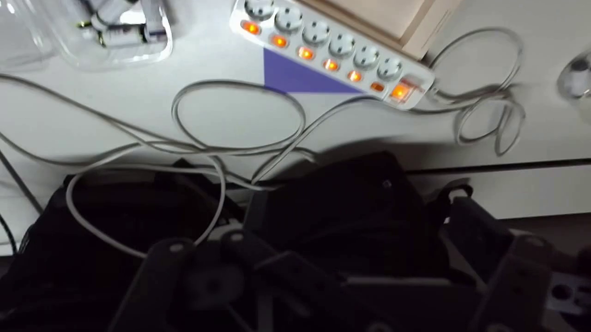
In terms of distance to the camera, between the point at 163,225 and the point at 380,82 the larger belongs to the point at 163,225.
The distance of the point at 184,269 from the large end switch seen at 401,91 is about 49.9 centimetres.
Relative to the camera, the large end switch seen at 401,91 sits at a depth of 53.3 centimetres.
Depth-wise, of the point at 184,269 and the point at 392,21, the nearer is the point at 184,269.
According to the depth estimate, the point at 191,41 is 49.9 centimetres from the camera.
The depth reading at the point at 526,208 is 80.2 centimetres.
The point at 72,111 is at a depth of 55.3 centimetres.
